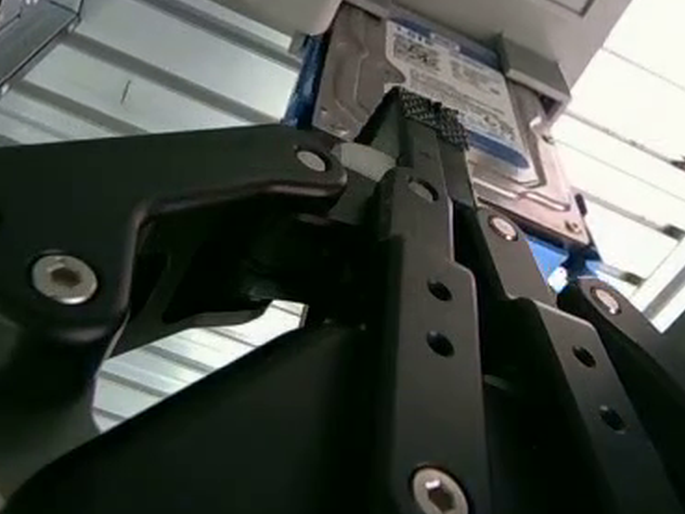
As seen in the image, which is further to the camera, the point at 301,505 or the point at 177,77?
the point at 177,77

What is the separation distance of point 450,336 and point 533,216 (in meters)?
0.162

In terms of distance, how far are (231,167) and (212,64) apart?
11.72 inches

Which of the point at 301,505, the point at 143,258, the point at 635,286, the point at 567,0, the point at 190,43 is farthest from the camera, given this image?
the point at 635,286

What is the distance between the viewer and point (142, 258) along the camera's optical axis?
0.093 meters

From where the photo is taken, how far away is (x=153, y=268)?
95mm

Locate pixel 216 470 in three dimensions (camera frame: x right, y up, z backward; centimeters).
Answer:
(-1.1, -1.9, -6.8)

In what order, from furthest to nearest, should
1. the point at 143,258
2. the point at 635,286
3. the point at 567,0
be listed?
the point at 635,286, the point at 567,0, the point at 143,258

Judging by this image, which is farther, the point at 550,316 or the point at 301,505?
the point at 550,316

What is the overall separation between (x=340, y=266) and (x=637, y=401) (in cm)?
4.7

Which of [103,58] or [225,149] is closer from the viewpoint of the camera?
[225,149]

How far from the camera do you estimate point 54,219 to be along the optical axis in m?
0.078

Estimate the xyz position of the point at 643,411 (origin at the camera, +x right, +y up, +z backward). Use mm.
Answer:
(42, -22, -104)

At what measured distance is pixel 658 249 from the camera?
0.434 metres

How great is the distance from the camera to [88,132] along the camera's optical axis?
1.348 ft

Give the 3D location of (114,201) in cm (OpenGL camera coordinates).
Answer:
(-2.6, 0.6, -8.5)

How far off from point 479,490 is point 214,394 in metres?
0.027

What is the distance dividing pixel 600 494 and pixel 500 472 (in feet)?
0.038

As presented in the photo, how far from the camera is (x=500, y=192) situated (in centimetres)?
24.1

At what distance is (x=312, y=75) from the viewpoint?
25.6 cm

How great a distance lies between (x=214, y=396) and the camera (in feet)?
0.246

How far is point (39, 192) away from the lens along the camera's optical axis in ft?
0.265

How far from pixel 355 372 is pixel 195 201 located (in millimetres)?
29
